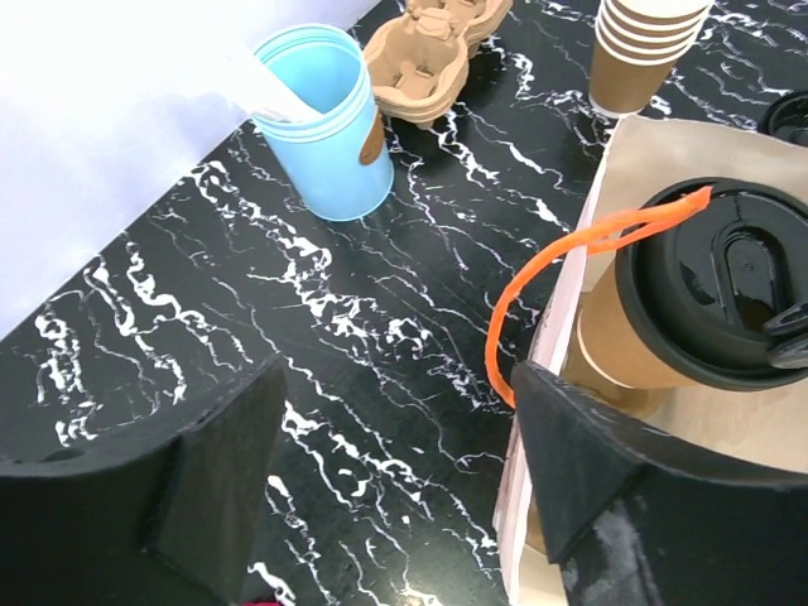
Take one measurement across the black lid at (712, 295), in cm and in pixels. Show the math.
Actual span ≈ 8.4 cm
Endpoints: (712, 178), (712, 385)
Apparent span = 385 - 178 = 207 px
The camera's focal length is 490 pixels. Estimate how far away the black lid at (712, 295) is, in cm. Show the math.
Distance = focal length × actual span / apparent span = 490 × 8.4 / 207 = 19.9 cm
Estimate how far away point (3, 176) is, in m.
0.429
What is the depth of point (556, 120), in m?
0.532
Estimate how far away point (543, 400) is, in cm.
12.1
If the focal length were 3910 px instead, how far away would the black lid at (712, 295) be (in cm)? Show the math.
Distance = focal length × actual span / apparent span = 3910 × 8.4 / 207 = 158.7 cm
